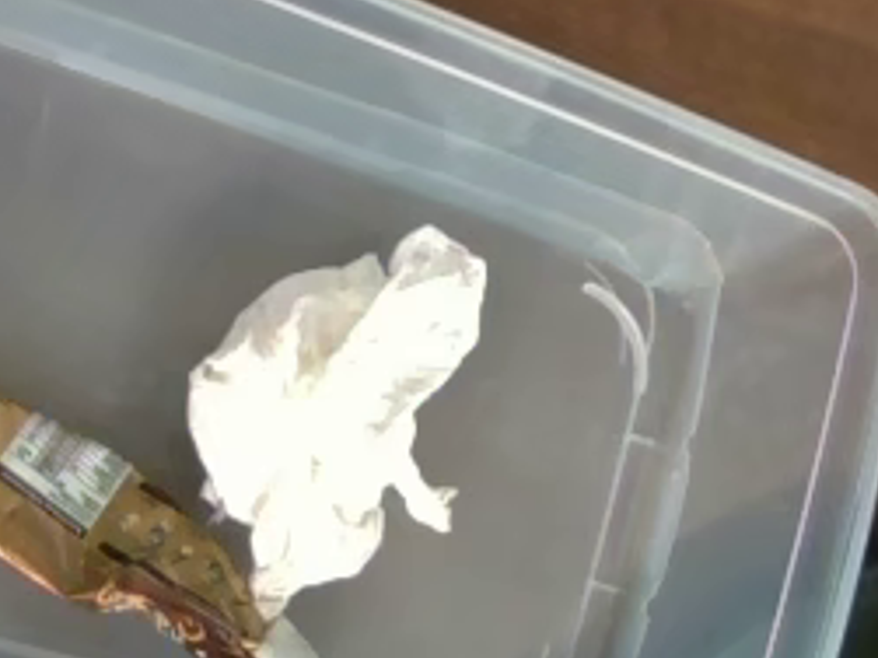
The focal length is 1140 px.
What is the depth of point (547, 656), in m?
0.350
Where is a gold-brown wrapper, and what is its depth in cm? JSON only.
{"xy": [12, 477], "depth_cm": 29.5}
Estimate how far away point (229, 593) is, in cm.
30.4
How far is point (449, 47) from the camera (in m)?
0.263
